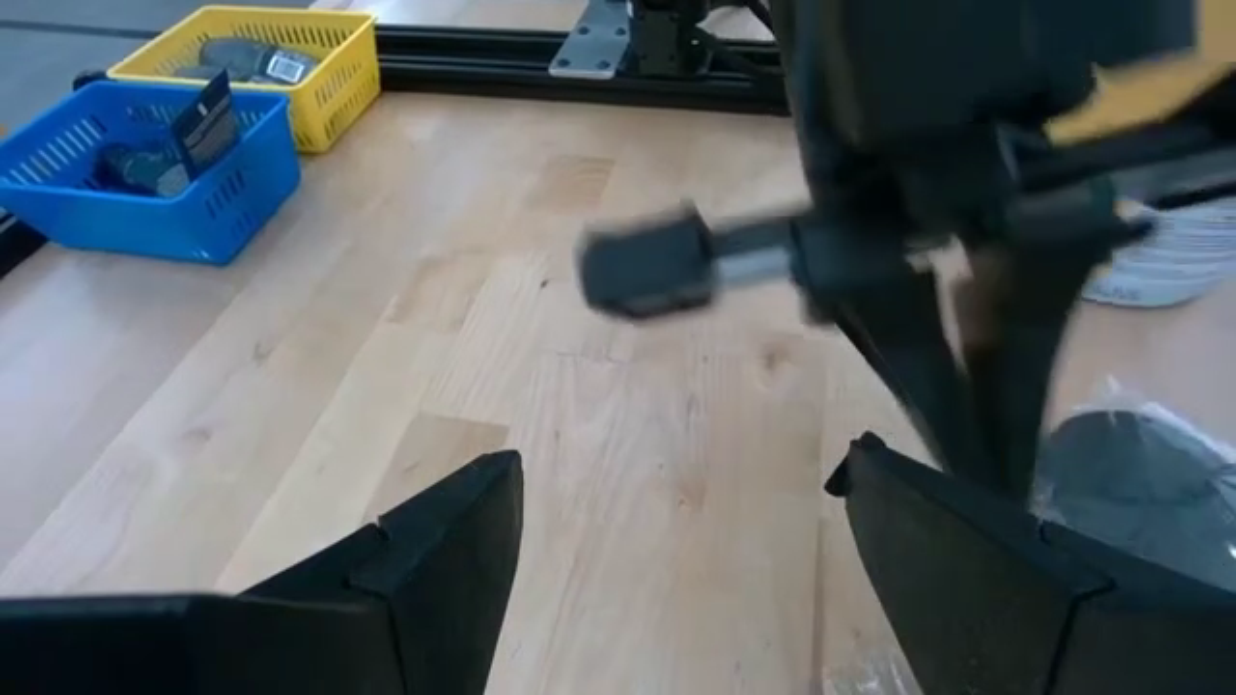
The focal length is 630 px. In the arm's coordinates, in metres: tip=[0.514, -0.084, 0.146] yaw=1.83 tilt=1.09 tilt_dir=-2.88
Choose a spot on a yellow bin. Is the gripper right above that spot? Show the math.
Yellow bin: at (333, 97)
Where the gripper would land: (662, 690)
Gap right in the image ≈ -0.214 m
Gap up in the image ≈ 0.364 m
Image right, in the arm's axes = (cos(yaw), sin(yaw)) = (cos(1.83), sin(1.83)) = (-0.256, 0.967)
Image up, in the arm's axes = (-sin(yaw), cos(yaw)) = (-0.967, -0.256)
Move = gap right * image right + gap up * image up = -0.214 * (-0.256, 0.967) + 0.364 * (-0.967, -0.256) = (-0.297, -0.300) m
Goal = tip + move = (0.514, -0.084) + (-0.297, -0.300) = (0.217, -0.384) m
Length of the move = sqrt((-0.297)^2 + (-0.300)^2) = 0.422 m
Lined up (within 0.02 m)? 0.422 >= 0.02, so no
